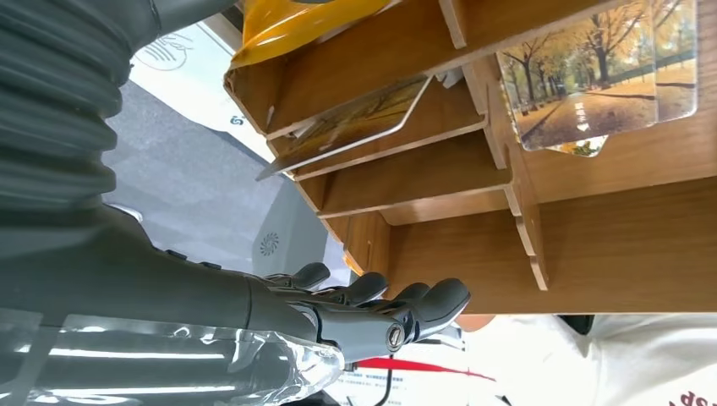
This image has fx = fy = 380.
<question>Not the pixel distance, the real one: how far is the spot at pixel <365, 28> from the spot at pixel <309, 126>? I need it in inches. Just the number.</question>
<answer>1.9</answer>
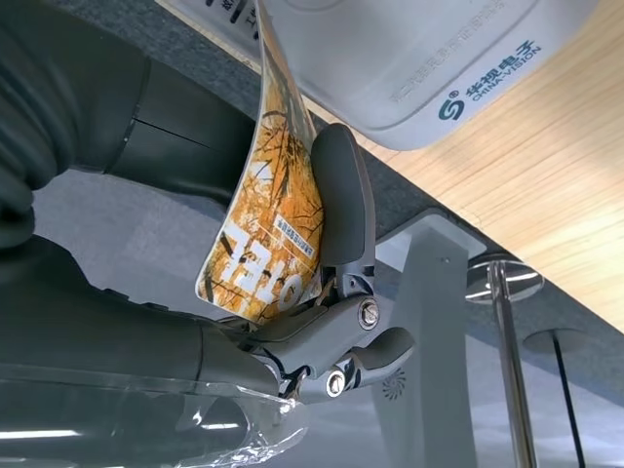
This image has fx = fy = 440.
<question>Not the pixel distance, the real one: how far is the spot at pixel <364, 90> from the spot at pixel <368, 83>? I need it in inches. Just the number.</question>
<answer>0.1</answer>
